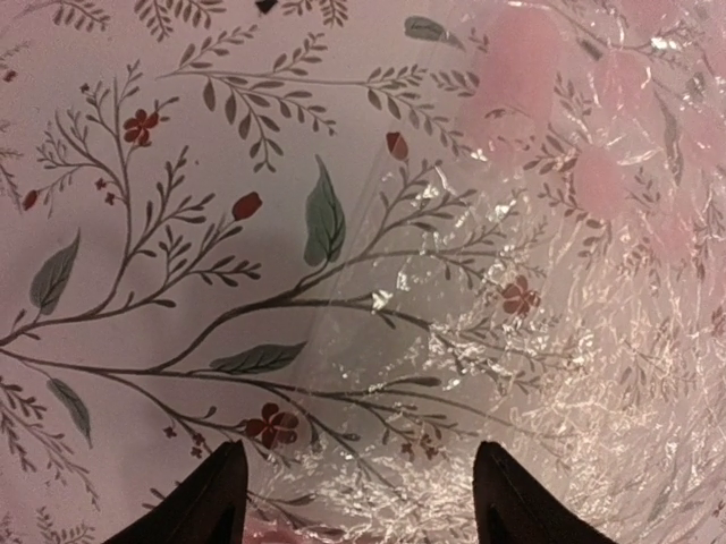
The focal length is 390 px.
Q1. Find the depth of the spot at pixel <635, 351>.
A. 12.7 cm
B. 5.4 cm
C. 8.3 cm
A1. A

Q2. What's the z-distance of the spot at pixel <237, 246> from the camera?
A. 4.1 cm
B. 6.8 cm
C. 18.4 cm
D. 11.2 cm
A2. D

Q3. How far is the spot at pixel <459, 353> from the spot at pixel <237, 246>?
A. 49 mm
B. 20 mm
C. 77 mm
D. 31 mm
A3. C

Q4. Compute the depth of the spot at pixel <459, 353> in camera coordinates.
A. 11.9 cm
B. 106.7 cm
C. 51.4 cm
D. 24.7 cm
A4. A

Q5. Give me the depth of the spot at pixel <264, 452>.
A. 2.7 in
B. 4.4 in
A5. B

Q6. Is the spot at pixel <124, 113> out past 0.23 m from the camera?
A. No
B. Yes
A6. A

